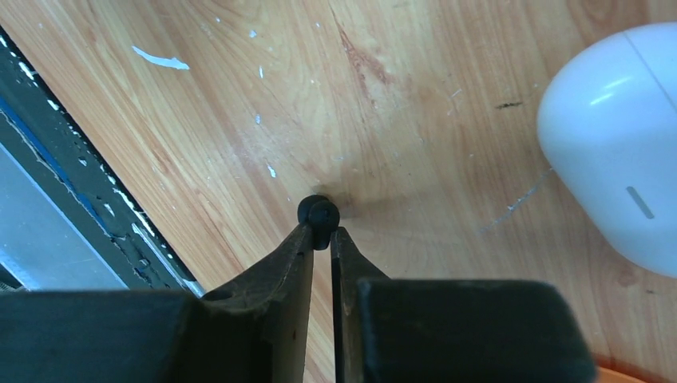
What's the camera depth reading for the white charging case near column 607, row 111? -> 7.2 cm
The gripper needs to line up with the white charging case; what side-to-side move does that take? -> Right: 6.4 cm
